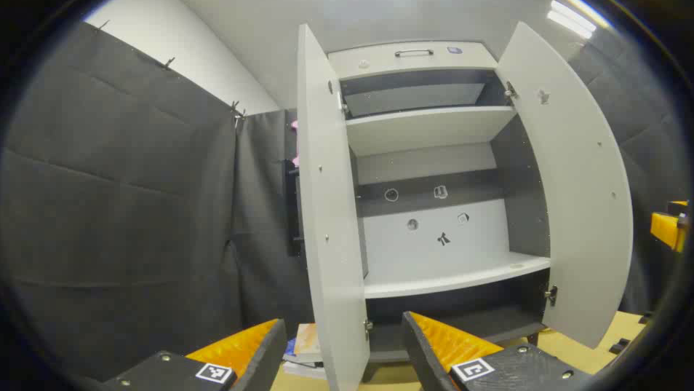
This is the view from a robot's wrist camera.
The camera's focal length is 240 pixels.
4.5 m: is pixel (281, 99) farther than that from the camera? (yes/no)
no
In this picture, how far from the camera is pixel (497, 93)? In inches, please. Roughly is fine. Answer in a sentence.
From the lens, pixel (497, 93) is about 22 in away.
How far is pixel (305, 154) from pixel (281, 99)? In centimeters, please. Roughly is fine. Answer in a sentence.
The vector from pixel (305, 154) to pixel (281, 99) has a length of 249 cm.
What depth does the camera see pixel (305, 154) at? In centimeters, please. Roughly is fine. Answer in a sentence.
The z-distance from the camera to pixel (305, 154) is 26 cm.
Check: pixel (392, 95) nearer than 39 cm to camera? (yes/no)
no
